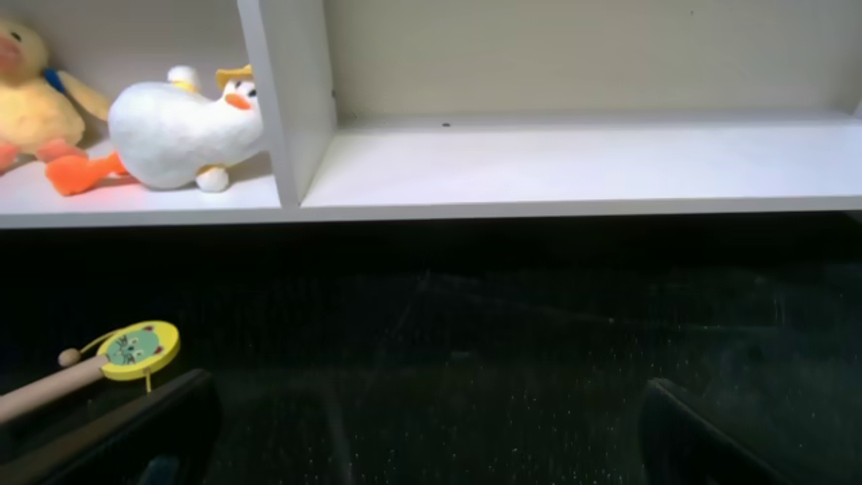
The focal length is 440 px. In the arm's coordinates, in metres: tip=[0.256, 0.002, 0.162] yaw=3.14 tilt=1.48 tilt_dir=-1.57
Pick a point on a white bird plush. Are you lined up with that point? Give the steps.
White bird plush: pixel (183, 135)
Going straight down, the gripper lands: below the image
Error right in the image: about -0.180 m
Error up in the image: about 0.233 m
Image right, in the arm's axes = (cos(yaw), sin(yaw)) = (cos(3.14), sin(3.14)) = (-1.000, 0.002)
Image up, in the arm's axes = (-sin(yaw), cos(yaw)) = (-0.002, -1.000)
Move = error right * image right + error up * image up = -0.180 * (-1.000, 0.002) + 0.233 * (-0.002, -1.000) = (0.180, -0.233) m
Goal = tip + move = (0.256, 0.002) + (0.180, -0.233) = (0.436, -0.231) m
Length of the move = sqrt(0.180^2 + (-0.233)^2) = 0.294 m
Lined up (within 0.02 m)? 0.294 >= 0.02, so no
